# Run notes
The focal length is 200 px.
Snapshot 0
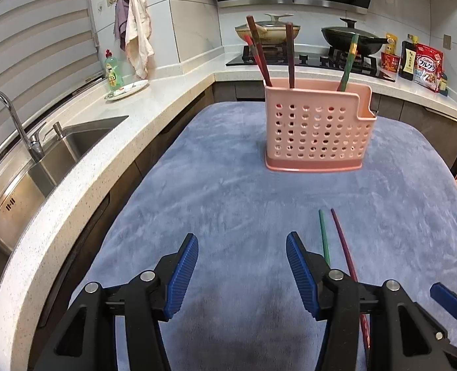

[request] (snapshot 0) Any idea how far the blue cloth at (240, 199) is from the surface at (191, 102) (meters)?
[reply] approx. 0.426 metres
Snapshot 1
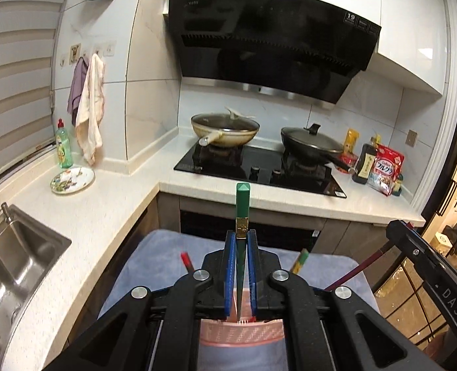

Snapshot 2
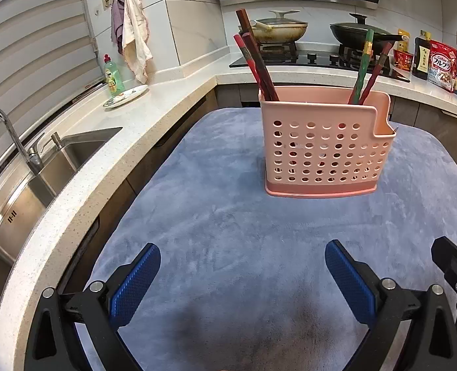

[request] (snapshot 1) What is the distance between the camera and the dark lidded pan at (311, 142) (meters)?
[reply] approx. 0.789 metres
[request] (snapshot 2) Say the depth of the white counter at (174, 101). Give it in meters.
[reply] approx. 0.510 metres
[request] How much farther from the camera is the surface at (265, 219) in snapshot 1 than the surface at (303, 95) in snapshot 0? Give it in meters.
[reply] 0.524 metres
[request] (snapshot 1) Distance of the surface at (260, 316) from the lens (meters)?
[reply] approx. 0.066 metres
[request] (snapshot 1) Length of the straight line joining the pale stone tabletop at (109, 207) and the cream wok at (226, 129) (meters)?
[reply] approx. 0.529 metres
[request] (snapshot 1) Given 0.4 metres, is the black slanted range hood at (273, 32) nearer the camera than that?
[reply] no
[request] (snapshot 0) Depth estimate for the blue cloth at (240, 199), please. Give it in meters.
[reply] approx. 0.301 metres
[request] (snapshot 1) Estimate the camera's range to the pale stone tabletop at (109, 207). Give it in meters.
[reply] approx. 0.552 metres
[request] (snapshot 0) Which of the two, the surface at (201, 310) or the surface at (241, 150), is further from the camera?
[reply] the surface at (241, 150)
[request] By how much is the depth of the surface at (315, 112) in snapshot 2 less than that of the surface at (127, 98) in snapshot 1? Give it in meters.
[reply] 0.419 metres
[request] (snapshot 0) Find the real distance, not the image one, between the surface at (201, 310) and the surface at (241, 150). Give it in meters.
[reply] approx. 0.290 metres
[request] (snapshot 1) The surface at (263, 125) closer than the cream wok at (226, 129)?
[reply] no
